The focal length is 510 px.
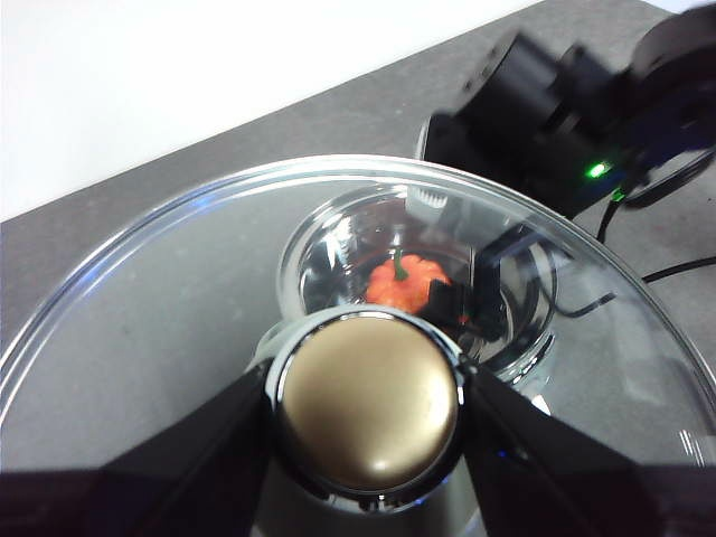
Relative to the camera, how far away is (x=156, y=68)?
69.0 centimetres

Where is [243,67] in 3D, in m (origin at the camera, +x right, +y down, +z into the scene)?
(-0.184, -0.302, 0.764)

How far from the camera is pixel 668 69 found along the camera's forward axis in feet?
0.824

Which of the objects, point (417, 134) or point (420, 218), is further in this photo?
point (417, 134)

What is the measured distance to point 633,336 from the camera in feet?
0.631

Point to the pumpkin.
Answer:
(405, 283)

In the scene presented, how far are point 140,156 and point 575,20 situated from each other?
0.820 meters

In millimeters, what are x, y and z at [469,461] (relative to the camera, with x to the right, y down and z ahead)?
(23, 43, 113)

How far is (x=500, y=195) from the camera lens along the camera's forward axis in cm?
20.6

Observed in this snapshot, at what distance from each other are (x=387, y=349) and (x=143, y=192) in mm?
726

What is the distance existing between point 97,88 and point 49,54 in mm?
68

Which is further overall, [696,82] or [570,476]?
[696,82]

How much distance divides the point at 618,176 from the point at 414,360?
23.4cm

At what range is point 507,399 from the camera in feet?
0.336

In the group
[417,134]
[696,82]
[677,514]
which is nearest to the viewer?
[677,514]

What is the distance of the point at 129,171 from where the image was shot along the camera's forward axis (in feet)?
2.544

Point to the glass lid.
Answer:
[169,291]

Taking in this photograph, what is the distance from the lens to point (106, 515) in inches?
2.22

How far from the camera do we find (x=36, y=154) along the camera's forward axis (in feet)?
2.198

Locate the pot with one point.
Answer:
(326,252)
